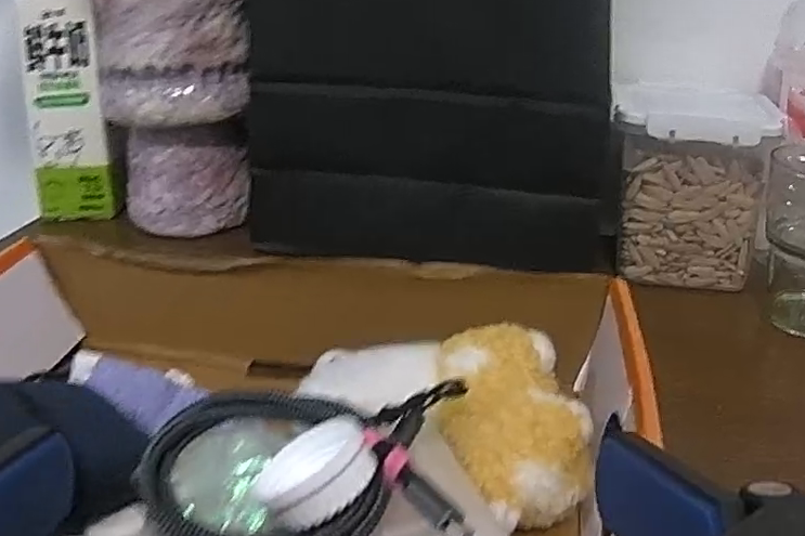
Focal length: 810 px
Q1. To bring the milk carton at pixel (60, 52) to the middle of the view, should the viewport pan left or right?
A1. Left.

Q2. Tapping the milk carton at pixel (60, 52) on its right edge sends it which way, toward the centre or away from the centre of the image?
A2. Away from the centre.

